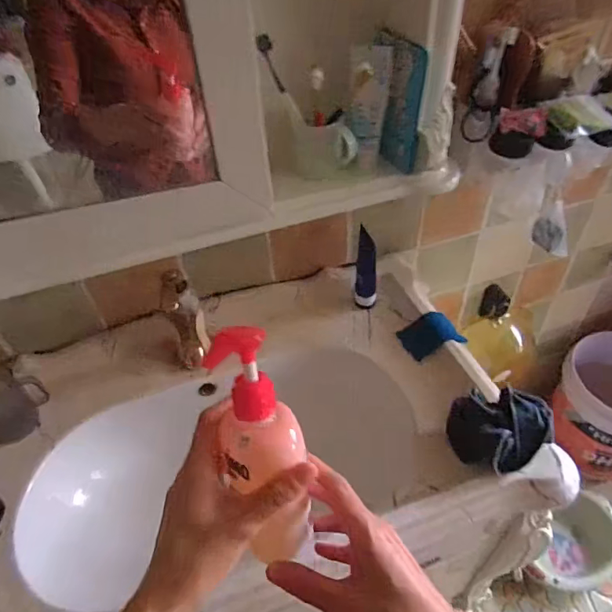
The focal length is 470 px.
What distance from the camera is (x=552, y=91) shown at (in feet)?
2.238

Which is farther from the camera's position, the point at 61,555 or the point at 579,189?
the point at 579,189

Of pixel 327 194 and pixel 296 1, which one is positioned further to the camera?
pixel 327 194

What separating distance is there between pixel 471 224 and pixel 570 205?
0.255m

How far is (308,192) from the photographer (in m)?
0.659

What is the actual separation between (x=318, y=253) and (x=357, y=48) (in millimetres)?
353

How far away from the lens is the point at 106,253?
1.929 feet

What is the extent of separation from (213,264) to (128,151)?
43.9cm

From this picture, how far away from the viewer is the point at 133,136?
3.341ft

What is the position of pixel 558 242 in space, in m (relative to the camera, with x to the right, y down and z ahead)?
(0.461, -0.117, 0.853)

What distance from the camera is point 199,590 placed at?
0.290m

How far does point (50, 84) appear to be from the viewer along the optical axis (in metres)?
0.919

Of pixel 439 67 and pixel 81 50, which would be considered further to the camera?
pixel 81 50

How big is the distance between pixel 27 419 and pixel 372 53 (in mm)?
709

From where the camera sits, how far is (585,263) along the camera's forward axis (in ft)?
3.729

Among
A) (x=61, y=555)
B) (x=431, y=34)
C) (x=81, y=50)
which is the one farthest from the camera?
(x=81, y=50)

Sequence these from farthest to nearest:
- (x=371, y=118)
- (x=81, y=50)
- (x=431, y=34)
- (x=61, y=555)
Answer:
1. (x=81, y=50)
2. (x=61, y=555)
3. (x=371, y=118)
4. (x=431, y=34)

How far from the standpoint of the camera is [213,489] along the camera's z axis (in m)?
0.317

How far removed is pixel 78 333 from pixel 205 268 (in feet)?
0.760

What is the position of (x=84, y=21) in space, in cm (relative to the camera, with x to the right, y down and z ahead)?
(-42.0, -53.9, 88.4)

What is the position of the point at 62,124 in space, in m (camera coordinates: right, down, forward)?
(-0.497, -0.370, 0.952)

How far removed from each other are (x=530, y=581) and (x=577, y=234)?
88.4 cm

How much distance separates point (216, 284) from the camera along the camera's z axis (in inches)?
31.50
